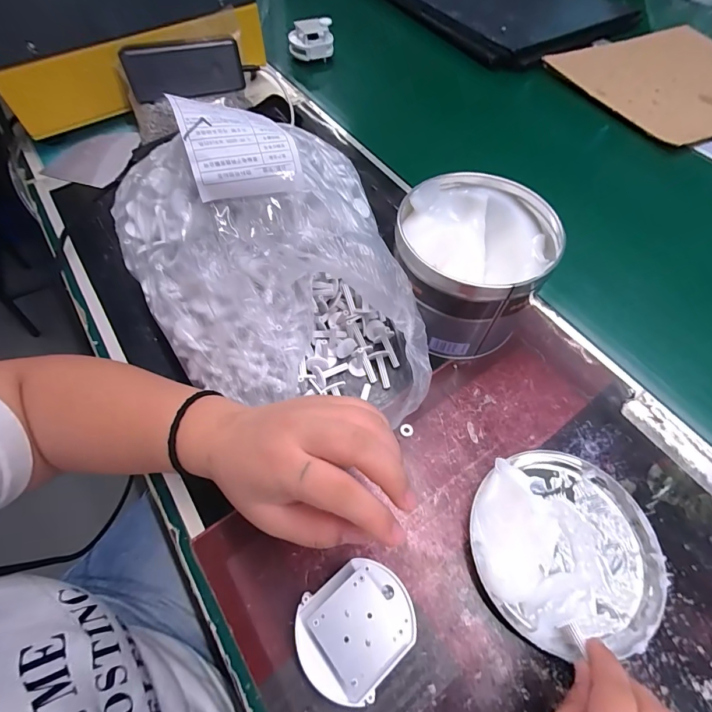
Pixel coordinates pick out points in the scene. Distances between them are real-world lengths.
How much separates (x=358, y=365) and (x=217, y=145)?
7.79 inches

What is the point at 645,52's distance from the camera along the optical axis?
2.258ft

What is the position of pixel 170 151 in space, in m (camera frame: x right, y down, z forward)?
(-0.151, -0.167, 0.309)

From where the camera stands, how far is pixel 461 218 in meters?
0.351

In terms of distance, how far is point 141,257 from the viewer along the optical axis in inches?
12.42

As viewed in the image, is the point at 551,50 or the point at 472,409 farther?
the point at 551,50

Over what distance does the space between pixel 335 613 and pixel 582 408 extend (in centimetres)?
25.7

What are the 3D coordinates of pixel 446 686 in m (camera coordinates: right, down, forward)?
(0.056, 0.204, 0.235)

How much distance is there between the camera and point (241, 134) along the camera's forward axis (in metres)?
0.260

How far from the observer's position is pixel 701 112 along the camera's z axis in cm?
57.5

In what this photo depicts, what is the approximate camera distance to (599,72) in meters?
0.624

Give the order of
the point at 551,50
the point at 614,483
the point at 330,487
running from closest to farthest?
1. the point at 330,487
2. the point at 614,483
3. the point at 551,50

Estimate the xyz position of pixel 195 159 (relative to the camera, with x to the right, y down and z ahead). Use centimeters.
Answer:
(-10.6, -13.0, 25.1)

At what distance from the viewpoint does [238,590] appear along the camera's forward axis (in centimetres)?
25.9

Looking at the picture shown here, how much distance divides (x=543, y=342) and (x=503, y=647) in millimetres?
248

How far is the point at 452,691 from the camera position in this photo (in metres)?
0.233

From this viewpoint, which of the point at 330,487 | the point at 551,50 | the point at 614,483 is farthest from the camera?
the point at 551,50

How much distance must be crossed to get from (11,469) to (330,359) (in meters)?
0.236

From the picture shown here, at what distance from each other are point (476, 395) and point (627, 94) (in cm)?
61.7

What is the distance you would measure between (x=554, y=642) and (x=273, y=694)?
0.179 metres

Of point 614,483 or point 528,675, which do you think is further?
point 614,483

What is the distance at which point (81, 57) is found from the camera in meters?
0.468

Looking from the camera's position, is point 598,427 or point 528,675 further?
point 598,427
